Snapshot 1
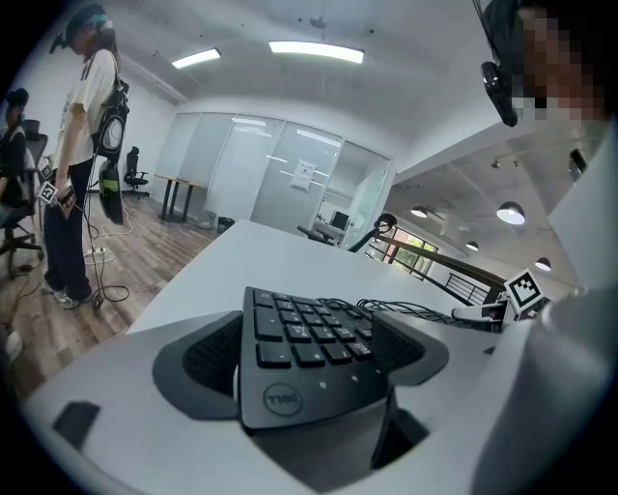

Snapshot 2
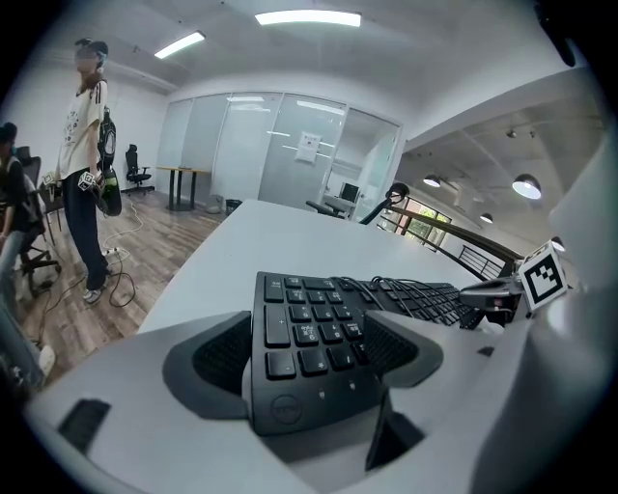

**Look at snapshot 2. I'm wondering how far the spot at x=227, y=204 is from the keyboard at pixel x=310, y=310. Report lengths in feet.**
Approximately 9.4 feet.

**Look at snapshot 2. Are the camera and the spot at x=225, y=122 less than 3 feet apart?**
No.

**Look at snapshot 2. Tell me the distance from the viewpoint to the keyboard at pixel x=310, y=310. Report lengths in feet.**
Approximately 0.4 feet.

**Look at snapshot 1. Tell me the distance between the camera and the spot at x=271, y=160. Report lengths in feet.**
Approximately 7.9 feet.

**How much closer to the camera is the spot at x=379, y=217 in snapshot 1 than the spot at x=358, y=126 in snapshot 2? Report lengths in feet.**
3.0 feet.

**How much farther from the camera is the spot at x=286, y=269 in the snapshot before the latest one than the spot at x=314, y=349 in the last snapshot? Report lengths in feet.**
0.7 feet.

